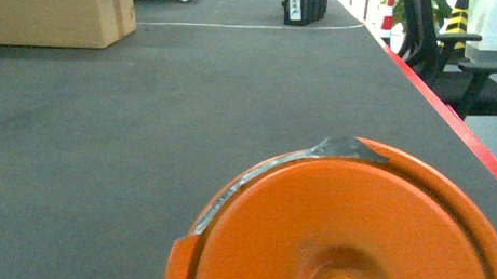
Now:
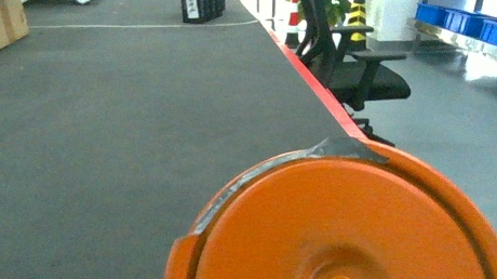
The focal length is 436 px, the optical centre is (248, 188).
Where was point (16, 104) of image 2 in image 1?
[126, 100]
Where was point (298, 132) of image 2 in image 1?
[418, 151]
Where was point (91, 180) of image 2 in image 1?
[202, 186]
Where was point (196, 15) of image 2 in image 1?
[298, 17]
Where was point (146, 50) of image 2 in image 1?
[249, 51]
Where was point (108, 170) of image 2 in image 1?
[219, 177]
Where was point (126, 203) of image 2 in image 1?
hidden
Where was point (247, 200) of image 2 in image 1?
moved
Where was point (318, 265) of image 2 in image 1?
moved
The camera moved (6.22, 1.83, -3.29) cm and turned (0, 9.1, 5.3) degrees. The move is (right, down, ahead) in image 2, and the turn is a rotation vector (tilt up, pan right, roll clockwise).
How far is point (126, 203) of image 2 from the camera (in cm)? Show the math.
Match in image 1: hidden, so can't triangulate
Estimated depth ≈ 52.5 cm
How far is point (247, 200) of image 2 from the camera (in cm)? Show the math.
Match in image 1: it moved, so can't triangulate
Estimated depth ≈ 6.9 cm
